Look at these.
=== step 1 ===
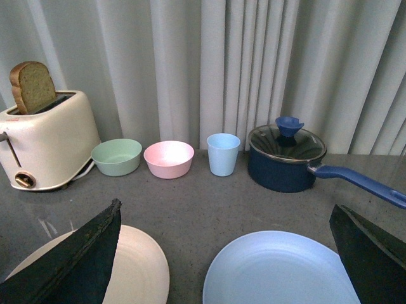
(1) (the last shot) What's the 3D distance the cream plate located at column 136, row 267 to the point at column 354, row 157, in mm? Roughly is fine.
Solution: My estimate is 599 millimeters.
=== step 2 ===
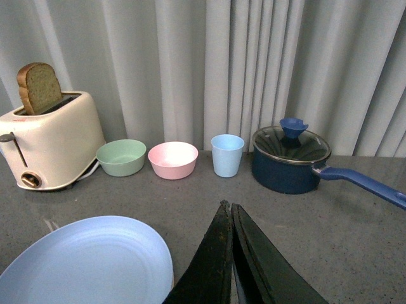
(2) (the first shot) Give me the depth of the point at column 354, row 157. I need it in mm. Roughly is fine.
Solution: 662 millimeters, roughly.
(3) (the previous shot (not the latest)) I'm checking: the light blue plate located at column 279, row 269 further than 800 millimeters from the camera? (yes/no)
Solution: no
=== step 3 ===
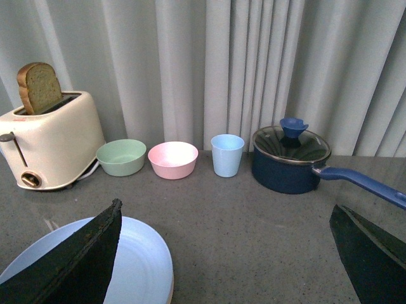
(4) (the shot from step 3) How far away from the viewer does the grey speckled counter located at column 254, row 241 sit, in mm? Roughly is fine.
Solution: Approximately 423 millimeters.
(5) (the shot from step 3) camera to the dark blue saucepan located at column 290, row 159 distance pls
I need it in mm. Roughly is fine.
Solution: It's roughly 495 millimeters from the lens.
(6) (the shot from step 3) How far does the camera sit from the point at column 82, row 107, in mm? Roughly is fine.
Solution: The depth is 566 millimeters.
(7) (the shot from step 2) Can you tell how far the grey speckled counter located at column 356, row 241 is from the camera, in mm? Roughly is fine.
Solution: Maybe 427 millimeters.
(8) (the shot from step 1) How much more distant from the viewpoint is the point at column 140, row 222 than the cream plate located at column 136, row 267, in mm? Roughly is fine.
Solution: Close to 93 millimeters.
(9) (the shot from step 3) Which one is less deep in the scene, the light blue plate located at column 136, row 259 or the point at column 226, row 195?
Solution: It's the light blue plate located at column 136, row 259.
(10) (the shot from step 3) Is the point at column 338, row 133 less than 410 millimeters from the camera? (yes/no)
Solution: no
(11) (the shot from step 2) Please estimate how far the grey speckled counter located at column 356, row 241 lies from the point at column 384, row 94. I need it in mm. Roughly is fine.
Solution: Looks like 359 millimeters.
